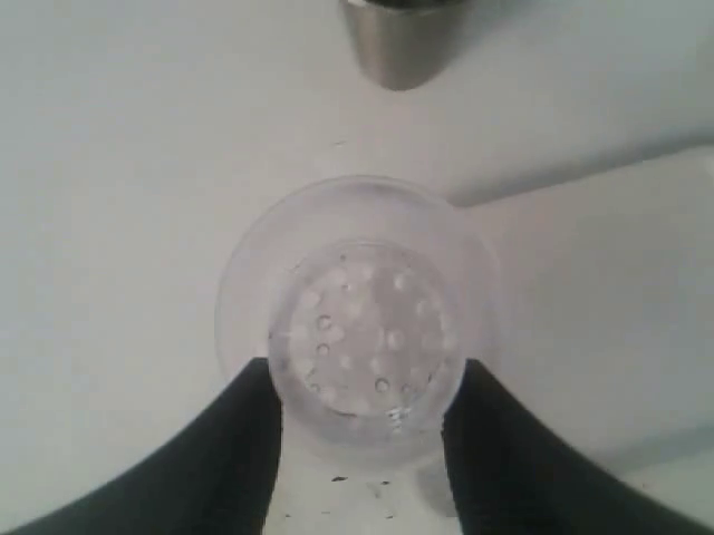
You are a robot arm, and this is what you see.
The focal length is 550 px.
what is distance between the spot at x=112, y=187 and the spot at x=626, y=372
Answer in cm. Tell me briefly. Roughly 33.9 centimeters.
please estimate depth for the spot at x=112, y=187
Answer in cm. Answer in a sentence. It's about 36.4 centimeters away.
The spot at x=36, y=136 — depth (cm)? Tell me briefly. 37.7 centimeters, roughly.
